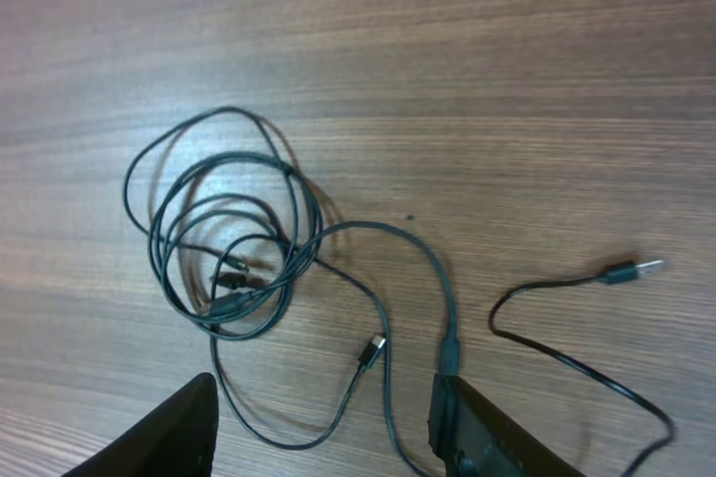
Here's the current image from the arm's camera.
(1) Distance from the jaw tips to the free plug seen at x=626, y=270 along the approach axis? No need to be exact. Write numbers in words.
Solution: one hundred forty-eight millimetres
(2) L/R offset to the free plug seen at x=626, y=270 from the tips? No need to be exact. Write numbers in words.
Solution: one hundred seventy-two millimetres to the right
